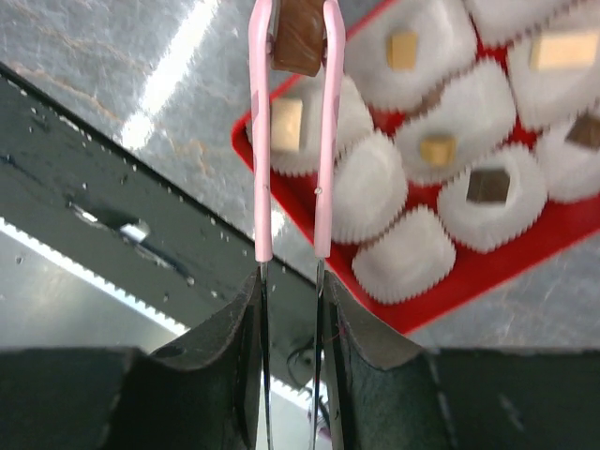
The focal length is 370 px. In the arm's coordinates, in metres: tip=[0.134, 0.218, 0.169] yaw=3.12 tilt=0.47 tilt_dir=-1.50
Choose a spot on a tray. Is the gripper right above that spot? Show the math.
Tray: at (563, 224)
Spot straight below the gripper: (303, 176)
Offset right in the picture: about 0.191 m
Offset up in the picture: about -0.025 m
Picture right, in the arm's axes = (cos(yaw), sin(yaw)) = (cos(3.12), sin(3.12)) = (-1.000, 0.022)
Picture up, in the arm's axes = (-sin(yaw), cos(yaw)) = (-0.022, -1.000)
Move = offset right * picture right + offset up * picture up = 0.191 * (-1.000, 0.022) + (-0.025) * (-0.022, -1.000) = (-0.190, 0.029) m
Target = tip + move = (0.134, 0.218) + (-0.190, 0.029) = (-0.056, 0.247) m
Distance to move = sqrt((-0.190)^2 + 0.029^2) = 0.192 m
Lined up (within 0.02 m)? 0.192 >= 0.02, so no
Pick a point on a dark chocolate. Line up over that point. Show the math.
Dark chocolate: at (488, 183)
Spot straight below the gripper: (303, 176)
Offset right in the picture: about 0.144 m
Offset up in the picture: about -0.003 m
Picture right, in the arm's axes = (cos(yaw), sin(yaw)) = (cos(3.12), sin(3.12)) = (-1.000, 0.022)
Picture up, in the arm's axes = (-sin(yaw), cos(yaw)) = (-0.022, -1.000)
Move = offset right * picture right + offset up * picture up = 0.144 * (-1.000, 0.022) + (-0.003) * (-0.022, -1.000) = (-0.144, 0.006) m
Target = tip + move = (0.134, 0.218) + (-0.144, 0.006) = (-0.010, 0.224) m
Distance to move = sqrt((-0.144)^2 + 0.006^2) = 0.144 m
Lined up already (within 0.02 m)? 0.144 >= 0.02, so no
